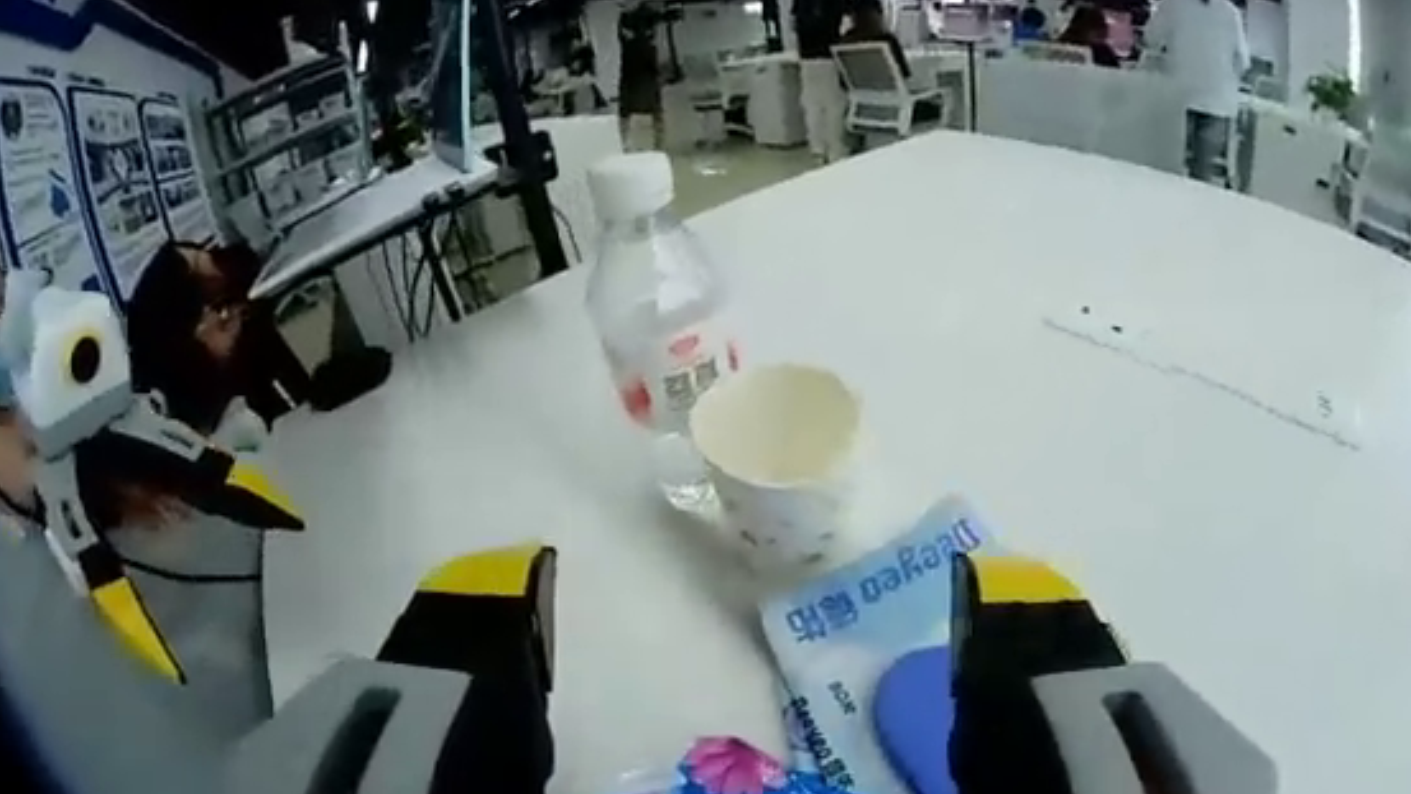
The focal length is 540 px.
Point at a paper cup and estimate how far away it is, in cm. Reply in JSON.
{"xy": [776, 427], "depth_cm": 21.4}
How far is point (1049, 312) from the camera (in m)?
0.385
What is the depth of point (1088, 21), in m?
2.068
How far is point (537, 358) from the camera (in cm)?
42.7
